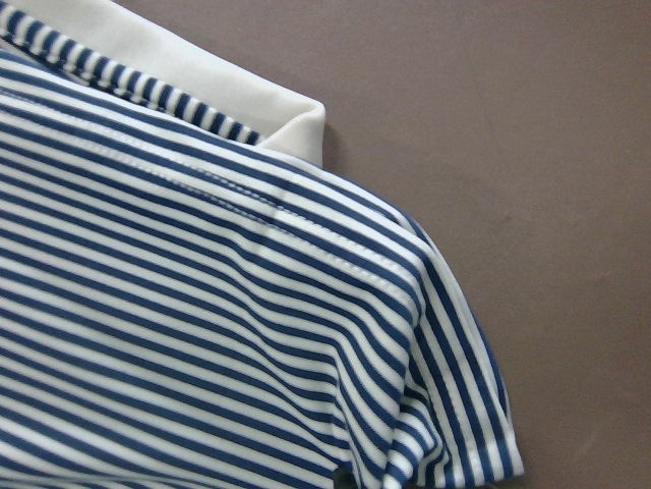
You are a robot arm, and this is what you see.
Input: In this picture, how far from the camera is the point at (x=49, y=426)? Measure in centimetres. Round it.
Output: Roughly 16 cm
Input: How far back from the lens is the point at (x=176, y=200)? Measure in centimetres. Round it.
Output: Roughly 16 cm
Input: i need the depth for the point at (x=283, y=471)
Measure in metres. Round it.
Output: Roughly 0.16 m
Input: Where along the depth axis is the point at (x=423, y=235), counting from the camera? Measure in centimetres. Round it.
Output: Roughly 16 cm
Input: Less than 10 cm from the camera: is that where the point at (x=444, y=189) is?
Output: No
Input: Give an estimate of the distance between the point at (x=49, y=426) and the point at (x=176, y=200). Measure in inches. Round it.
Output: Roughly 4 in
